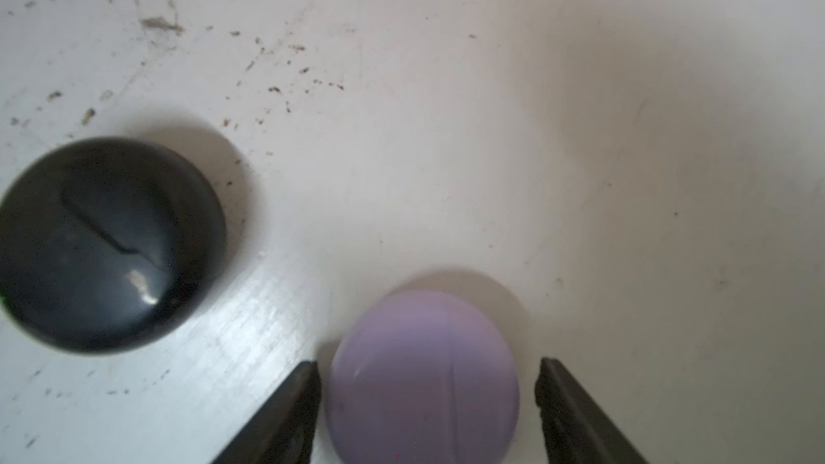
(1) Moving the black charging case near (106, 242) away from the photo's centre by pushing: which side is the pusher on, left or right?
A. left
B. right
Solution: B
(2) Reading the photo left to right like a line of English text, do you come to the black charging case near (106, 242) after or before the photo's centre?
A. before
B. after
Solution: A
